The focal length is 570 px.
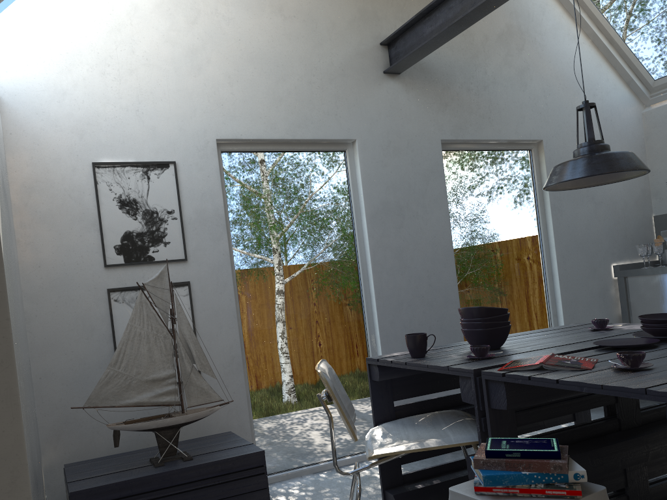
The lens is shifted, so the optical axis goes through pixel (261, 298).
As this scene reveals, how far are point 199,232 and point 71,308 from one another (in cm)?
85

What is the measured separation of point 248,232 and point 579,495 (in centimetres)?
241

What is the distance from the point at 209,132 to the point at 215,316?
43.3 inches

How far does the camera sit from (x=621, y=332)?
282cm

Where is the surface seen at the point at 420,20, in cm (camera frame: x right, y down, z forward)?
(101, -175, 358)

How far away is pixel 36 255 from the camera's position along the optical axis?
9.94 ft

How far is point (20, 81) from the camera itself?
3.03m

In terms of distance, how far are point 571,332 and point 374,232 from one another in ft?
4.38

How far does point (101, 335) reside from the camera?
3.14 metres

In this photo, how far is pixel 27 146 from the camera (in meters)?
3.03

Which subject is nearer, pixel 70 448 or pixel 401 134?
pixel 70 448

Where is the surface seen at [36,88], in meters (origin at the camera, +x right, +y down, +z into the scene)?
(-1.21, -1.13, 3.06)

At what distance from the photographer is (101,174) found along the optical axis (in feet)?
10.4

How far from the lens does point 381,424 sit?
285 cm

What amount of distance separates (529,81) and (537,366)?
322 centimetres

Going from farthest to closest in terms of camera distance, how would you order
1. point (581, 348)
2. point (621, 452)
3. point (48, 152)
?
point (48, 152), point (581, 348), point (621, 452)

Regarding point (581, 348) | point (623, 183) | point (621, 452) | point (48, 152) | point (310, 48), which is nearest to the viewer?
point (621, 452)

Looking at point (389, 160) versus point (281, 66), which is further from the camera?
point (389, 160)

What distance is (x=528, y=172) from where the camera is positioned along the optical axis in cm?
444

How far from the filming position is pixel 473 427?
8.02 feet

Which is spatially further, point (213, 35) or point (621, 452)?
point (213, 35)

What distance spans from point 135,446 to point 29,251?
1.20 m

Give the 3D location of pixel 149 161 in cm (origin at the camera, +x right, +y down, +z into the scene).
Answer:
(-64, -78, 326)
